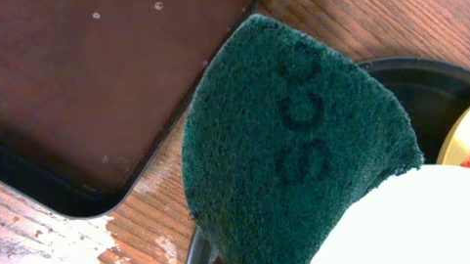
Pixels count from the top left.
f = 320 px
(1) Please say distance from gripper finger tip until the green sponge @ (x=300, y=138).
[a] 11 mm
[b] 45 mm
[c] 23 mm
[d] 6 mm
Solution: [b] 45 mm
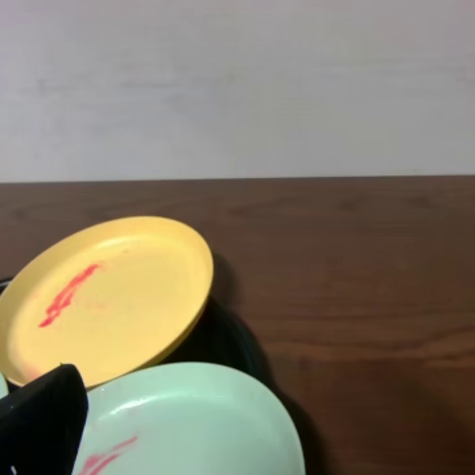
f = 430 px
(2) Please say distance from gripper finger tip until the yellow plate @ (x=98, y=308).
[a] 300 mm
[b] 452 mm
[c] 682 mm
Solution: [a] 300 mm
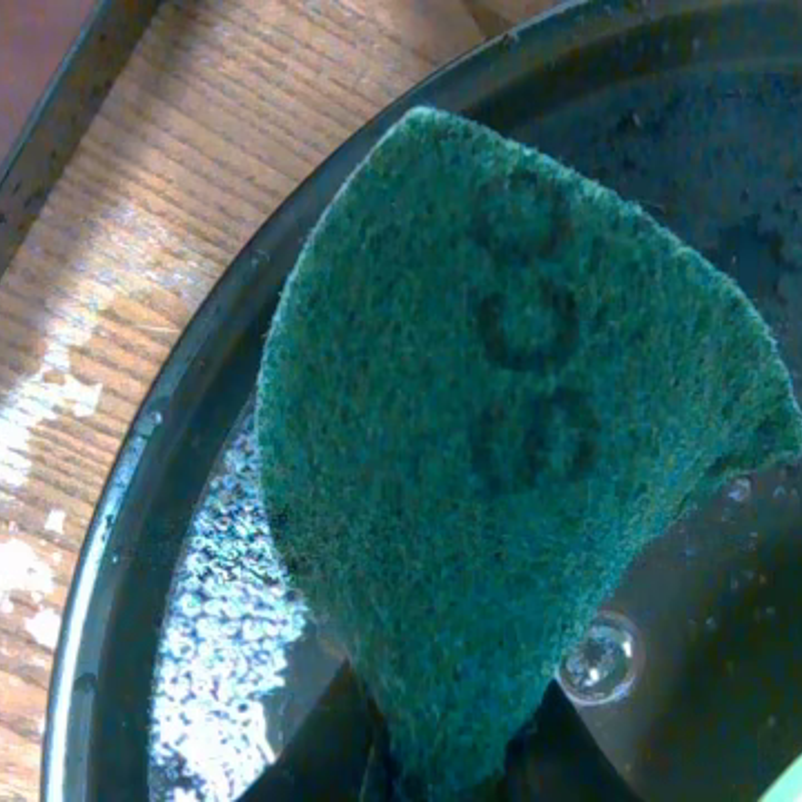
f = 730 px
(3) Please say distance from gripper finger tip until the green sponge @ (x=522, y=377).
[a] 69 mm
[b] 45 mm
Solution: [b] 45 mm
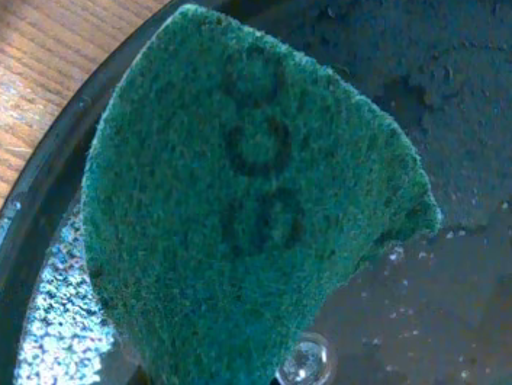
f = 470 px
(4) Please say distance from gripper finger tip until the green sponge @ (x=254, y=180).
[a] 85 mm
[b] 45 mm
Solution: [b] 45 mm
